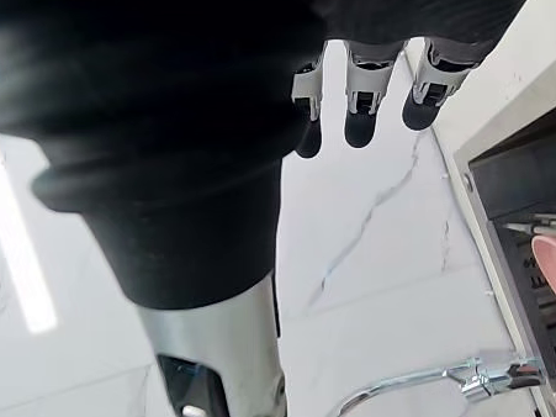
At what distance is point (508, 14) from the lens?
0.093 meters

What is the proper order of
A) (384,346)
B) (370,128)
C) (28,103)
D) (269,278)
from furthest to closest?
(384,346) → (370,128) → (269,278) → (28,103)

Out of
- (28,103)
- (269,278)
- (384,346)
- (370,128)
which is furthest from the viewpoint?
(384,346)

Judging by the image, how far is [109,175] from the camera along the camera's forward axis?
50mm

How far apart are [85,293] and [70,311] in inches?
1.82

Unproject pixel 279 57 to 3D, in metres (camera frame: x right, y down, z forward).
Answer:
(0.000, -0.023, 0.058)

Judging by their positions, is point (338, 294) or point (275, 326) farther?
point (338, 294)

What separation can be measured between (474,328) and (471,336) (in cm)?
1.2

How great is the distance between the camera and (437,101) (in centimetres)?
17.2

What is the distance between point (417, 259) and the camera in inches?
23.53

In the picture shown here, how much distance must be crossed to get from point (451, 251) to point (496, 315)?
11.6 centimetres

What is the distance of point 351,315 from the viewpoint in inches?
23.97

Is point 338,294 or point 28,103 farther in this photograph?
point 338,294

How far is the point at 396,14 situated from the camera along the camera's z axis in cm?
8.4

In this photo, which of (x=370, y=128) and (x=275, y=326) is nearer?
(x=275, y=326)

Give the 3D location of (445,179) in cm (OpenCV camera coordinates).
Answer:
(26.2, -4.4, 59.1)

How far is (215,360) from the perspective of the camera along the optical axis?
0.223 ft

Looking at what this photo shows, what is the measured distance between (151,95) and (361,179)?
59.3cm

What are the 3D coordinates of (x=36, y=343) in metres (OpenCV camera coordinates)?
(-0.444, 0.248, 0.661)

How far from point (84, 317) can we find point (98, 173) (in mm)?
701

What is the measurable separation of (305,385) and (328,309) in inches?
5.24

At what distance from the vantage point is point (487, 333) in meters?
0.566

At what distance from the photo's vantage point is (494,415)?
559 millimetres
